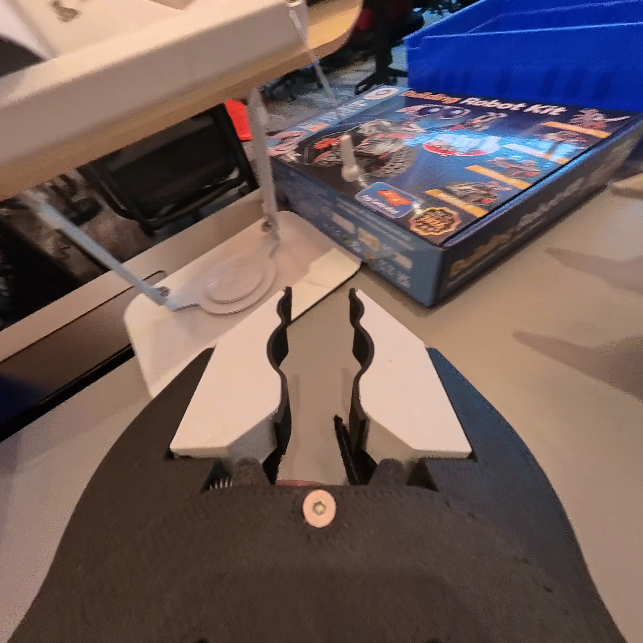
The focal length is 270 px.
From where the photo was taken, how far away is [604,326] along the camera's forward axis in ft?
0.589

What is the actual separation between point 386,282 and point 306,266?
0.082m

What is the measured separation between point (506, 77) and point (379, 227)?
0.258 meters

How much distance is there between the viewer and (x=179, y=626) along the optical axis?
0.037 metres

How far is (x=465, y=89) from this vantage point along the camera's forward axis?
0.330 metres

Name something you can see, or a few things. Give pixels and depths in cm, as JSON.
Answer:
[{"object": "slanted white board", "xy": [139, 69], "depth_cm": 12.1}]

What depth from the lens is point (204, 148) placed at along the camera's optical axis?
1.023 metres

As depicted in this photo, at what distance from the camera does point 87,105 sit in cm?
11.9

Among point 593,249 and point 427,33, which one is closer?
point 593,249

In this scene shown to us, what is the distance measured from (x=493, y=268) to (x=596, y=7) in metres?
0.414

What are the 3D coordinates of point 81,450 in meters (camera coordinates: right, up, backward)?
(-0.185, -0.099, -0.208)

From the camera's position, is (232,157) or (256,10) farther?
(232,157)

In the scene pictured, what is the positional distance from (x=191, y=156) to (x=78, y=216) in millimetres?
2159

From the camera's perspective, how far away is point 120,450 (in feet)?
0.205

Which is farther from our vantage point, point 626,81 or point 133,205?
point 133,205

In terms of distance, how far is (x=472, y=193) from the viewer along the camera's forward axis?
0.196 metres

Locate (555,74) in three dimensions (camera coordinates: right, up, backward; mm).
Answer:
(227, 240, -262)

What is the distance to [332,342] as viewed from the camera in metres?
0.218
